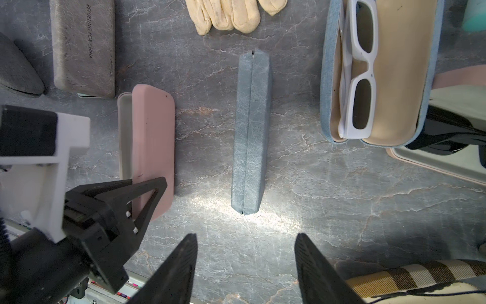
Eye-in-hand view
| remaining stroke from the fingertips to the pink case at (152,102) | 148 millimetres |
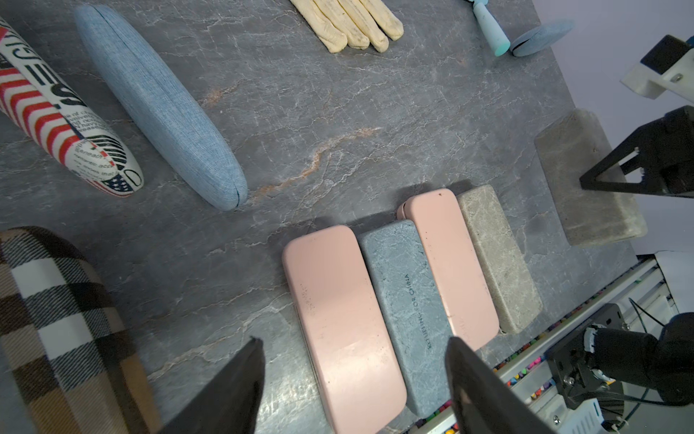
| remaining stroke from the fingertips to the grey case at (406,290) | 113 millimetres |
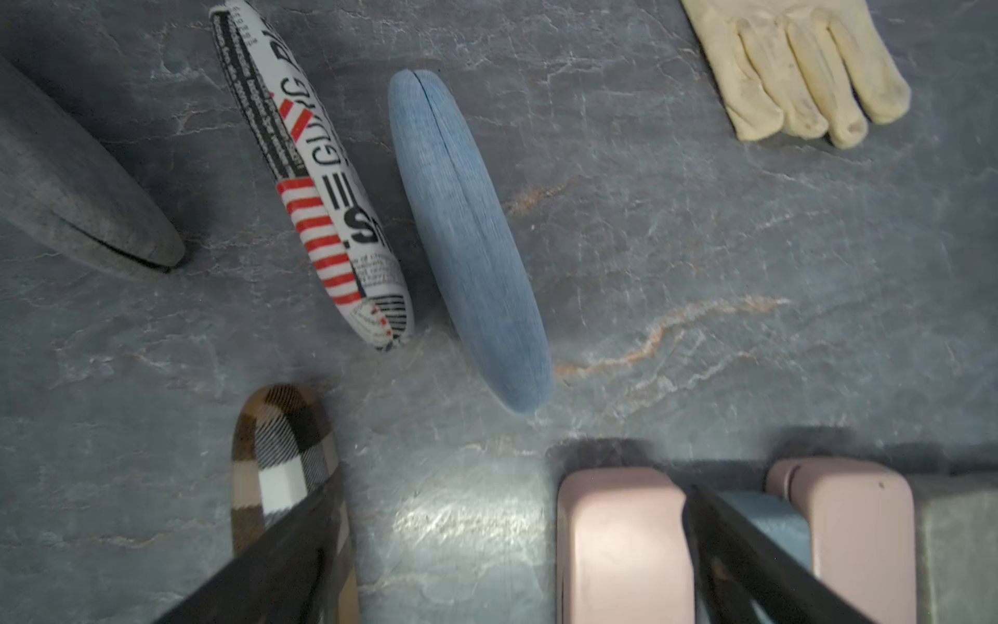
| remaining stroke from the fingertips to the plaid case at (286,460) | 36 millimetres |
